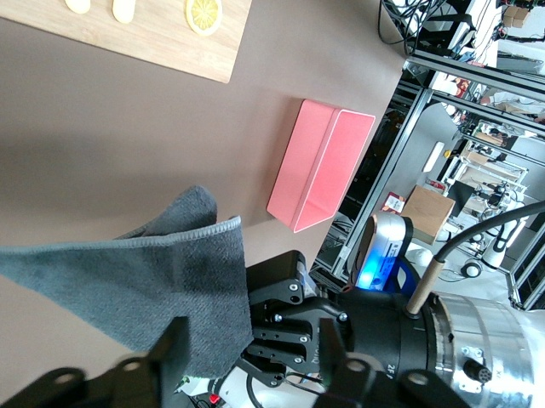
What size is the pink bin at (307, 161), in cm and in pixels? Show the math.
Physical size ≈ 30.0 cm
Edge pixels: (297, 231), (339, 108)
Size in the image = √((339 − 297)² + (231 − 108)²) = 130 px
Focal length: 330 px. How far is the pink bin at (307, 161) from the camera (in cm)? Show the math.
Distance = focal length × physical size ÷ size in the image = 330 × 30.0 ÷ 130 = 76.2 cm
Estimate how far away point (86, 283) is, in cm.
19.0
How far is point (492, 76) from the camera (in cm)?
95.3
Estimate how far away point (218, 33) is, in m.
0.462
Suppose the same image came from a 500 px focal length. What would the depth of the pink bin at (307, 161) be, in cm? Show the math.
Distance = focal length × physical size ÷ size in the image = 500 × 30.0 ÷ 130 = 115.4 cm
